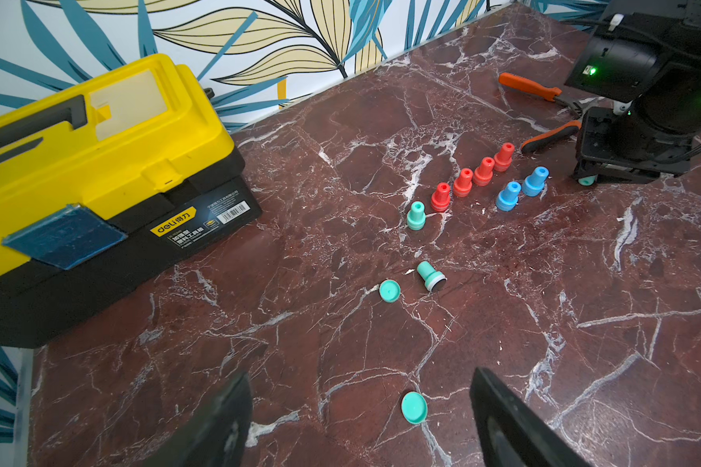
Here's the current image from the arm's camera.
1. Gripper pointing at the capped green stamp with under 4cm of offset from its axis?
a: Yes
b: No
b
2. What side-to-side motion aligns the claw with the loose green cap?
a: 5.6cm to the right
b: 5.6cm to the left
a
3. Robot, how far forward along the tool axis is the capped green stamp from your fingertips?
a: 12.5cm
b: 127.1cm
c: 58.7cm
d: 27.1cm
d
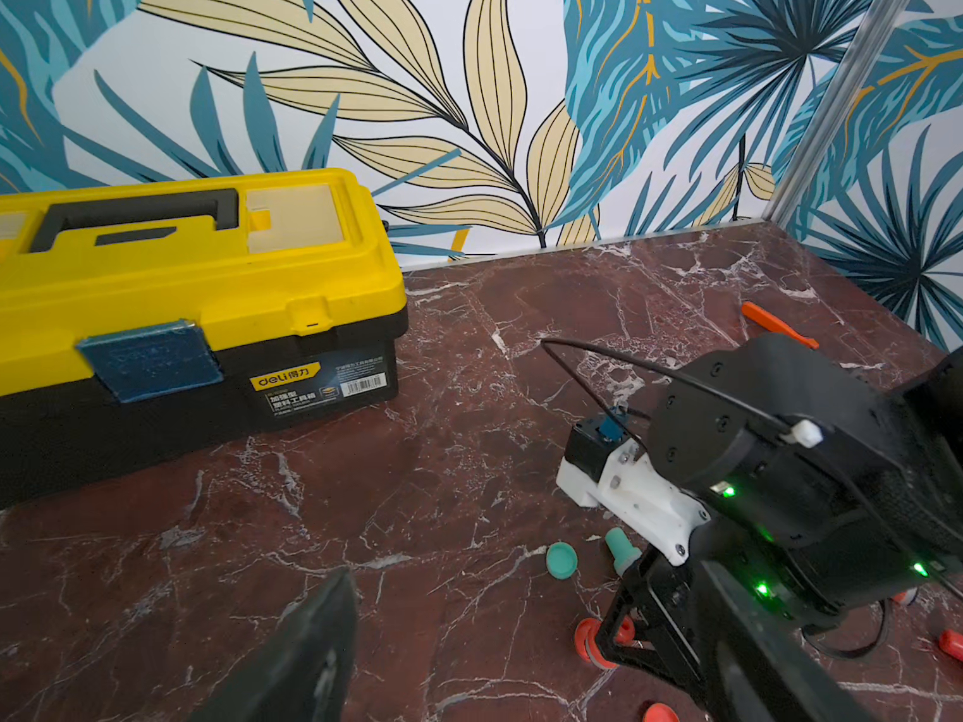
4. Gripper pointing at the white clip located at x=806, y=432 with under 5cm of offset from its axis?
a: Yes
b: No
b
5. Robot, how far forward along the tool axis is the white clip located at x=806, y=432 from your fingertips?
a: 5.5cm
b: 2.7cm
a
